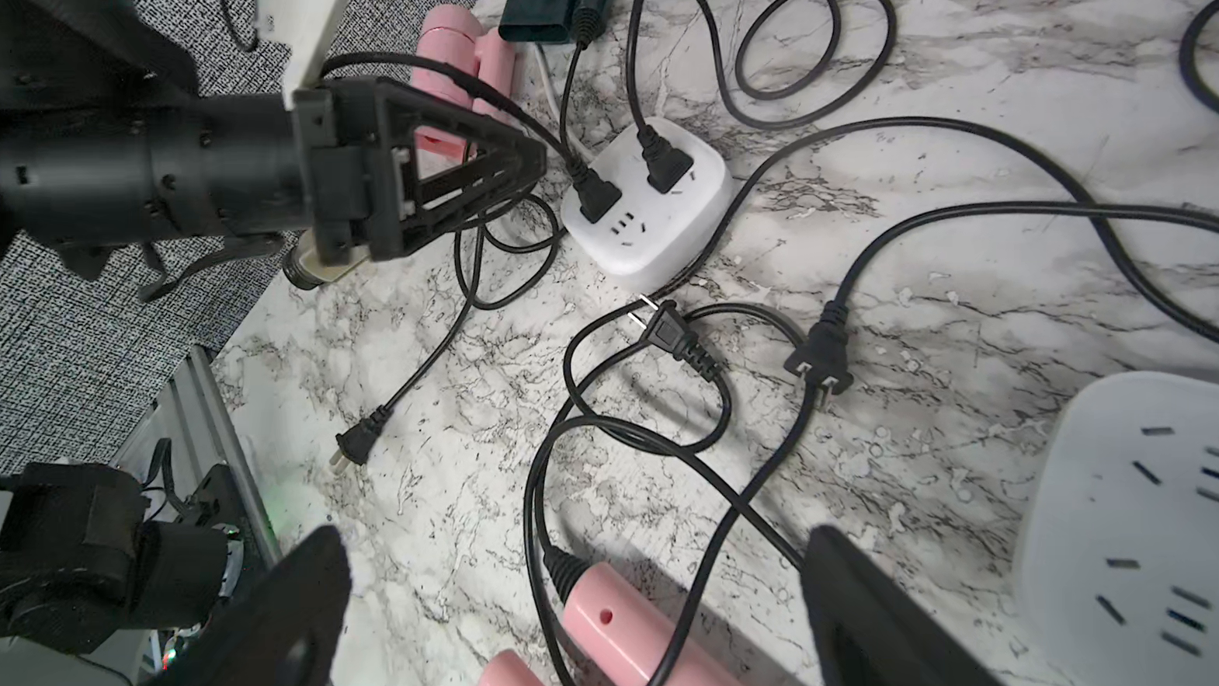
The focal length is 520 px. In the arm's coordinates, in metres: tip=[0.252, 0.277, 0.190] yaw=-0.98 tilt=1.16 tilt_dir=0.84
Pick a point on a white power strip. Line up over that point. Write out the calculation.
White power strip: pixel (651, 232)
Where the gripper would land: (792, 630)
Offset right in the picture ≈ -0.032 m
Offset up in the picture ≈ 0.188 m
Picture right, in the arm's axes = (cos(yaw), sin(yaw)) = (cos(-0.98), sin(-0.98)) = (0.557, -0.830)
Picture up, in the arm's axes = (-sin(yaw), cos(yaw)) = (0.830, 0.557)
Move = offset right × picture right + offset up × picture up = -0.032 × (0.557, -0.830) + 0.188 × (0.830, 0.557) = (0.138, 0.131) m
New position = tip + move = (0.252, 0.277) + (0.138, 0.131) = (0.390, 0.408) m
Distance to move = √(0.138² + 0.131²) = 0.190 m
Lined up to begin with (within 0.02 m)? 0.190 ≥ 0.02, so no
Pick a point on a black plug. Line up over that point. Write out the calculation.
Black plug: pixel (817, 362)
Where the gripper would land: (792, 630)
Offset right in the picture ≈ 0.039 m
Offset up in the picture ≈ 0.097 m
Picture right, in the arm's axes = (cos(yaw), sin(yaw)) = (cos(-0.98), sin(-0.98)) = (0.557, -0.830)
Picture up, in the arm's axes = (-sin(yaw), cos(yaw)) = (0.830, 0.557)
Move = offset right × picture right + offset up × picture up = 0.039 × (0.557, -0.830) + 0.097 × (0.830, 0.557) = (0.102, 0.022) m
New position = tip + move = (0.252, 0.277) + (0.102, 0.022) = (0.354, 0.299) m
Distance to move = √(0.102² + 0.022²) = 0.104 m
Lined up to begin with (within 0.02 m)? 0.104 ≥ 0.02, so no
